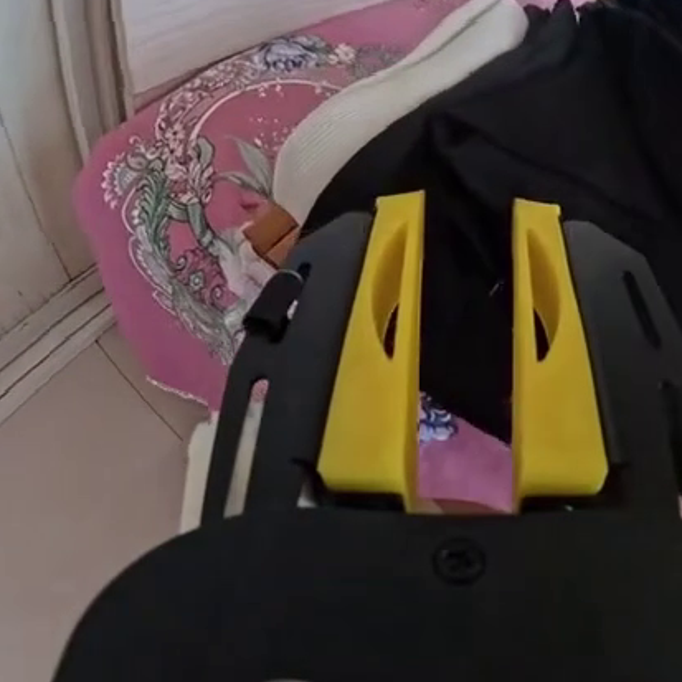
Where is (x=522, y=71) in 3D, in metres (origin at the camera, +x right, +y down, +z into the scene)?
(0.106, -0.161, 0.232)

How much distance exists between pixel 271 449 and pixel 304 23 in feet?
1.857

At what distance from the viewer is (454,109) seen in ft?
0.685

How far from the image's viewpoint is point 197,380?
580 millimetres

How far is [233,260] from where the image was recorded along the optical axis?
35.7cm

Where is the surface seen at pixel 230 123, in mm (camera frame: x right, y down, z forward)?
(-109, -187, 392)

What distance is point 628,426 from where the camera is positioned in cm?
6.5

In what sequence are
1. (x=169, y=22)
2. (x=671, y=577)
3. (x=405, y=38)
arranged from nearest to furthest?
(x=671, y=577)
(x=169, y=22)
(x=405, y=38)

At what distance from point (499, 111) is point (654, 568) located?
22.8 centimetres

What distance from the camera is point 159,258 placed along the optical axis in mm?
386

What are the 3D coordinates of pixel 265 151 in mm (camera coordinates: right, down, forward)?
(-73, -160, 390)

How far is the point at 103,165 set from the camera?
394 millimetres

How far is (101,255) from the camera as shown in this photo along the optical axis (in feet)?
1.490

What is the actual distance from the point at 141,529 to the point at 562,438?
34.03 inches

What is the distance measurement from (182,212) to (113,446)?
2.006 ft

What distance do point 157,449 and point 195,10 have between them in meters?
0.704

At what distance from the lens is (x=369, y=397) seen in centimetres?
7.9

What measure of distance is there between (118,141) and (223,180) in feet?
0.425

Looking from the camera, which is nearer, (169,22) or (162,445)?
(169,22)

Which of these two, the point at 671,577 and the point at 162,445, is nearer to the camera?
the point at 671,577

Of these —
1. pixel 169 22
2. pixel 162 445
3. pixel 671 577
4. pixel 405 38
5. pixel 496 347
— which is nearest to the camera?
pixel 671 577

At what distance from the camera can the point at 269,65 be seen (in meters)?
0.439

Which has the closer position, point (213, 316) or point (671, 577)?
point (671, 577)
